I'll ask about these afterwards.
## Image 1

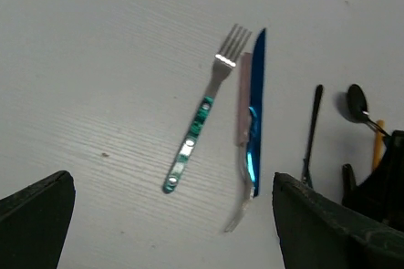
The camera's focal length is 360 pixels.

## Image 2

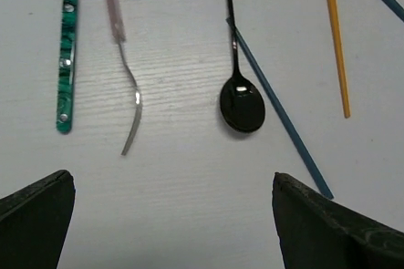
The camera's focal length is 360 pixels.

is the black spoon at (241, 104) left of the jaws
No.
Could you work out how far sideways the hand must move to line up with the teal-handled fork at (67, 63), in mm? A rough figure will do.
93 mm to the left, approximately.
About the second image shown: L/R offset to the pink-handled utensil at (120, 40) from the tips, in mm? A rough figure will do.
51 mm to the left.
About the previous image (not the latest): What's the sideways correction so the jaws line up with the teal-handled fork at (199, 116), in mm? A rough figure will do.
For the teal-handled fork at (199, 116): 20 mm to the right.
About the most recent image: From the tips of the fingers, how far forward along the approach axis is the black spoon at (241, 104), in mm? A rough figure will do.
131 mm.
